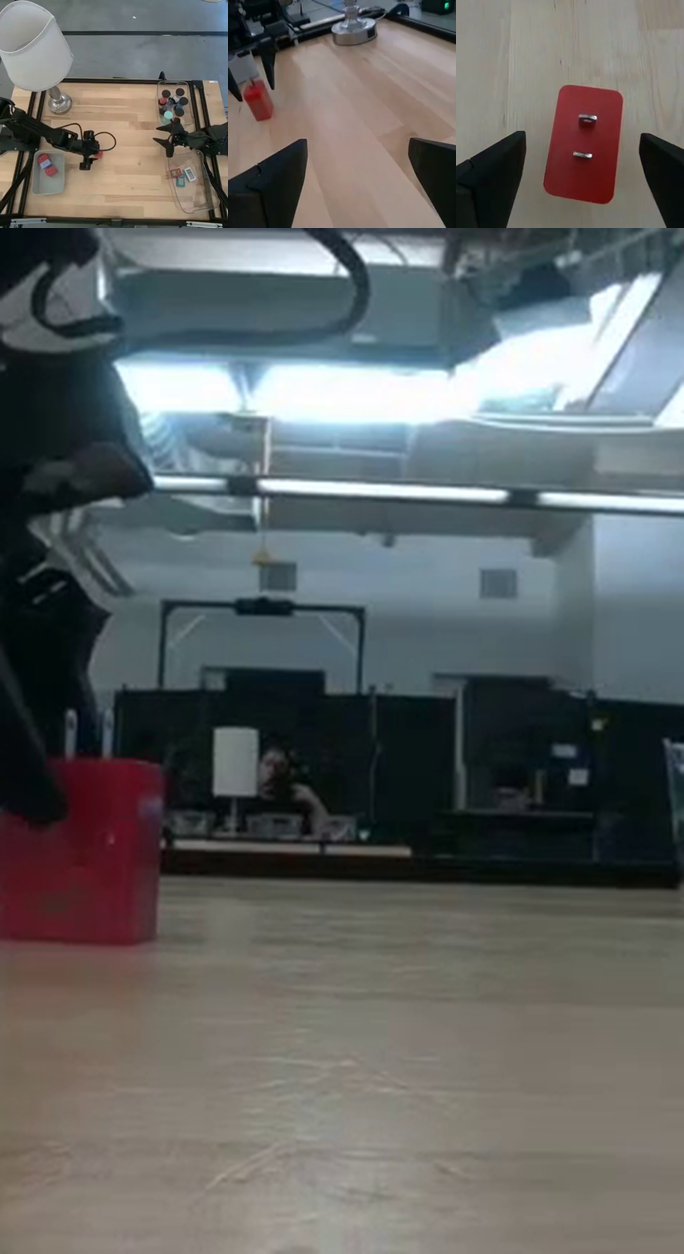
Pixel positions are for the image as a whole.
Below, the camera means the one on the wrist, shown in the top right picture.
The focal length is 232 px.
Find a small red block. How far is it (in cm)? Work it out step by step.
Location: (584, 144)
Opposite edges: (577, 199), (591, 87)
Span in the image = sqrt((591 - 577)**2 + (199 - 87)**2) = 113 px
Physical span ~ 4.6 cm
Distance from the camera = focal length * physical span / span in the image = 232 * 4.6 / 113 = 9.4 cm
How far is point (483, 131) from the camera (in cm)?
15.5
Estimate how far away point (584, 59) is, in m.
0.16
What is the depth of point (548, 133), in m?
0.15
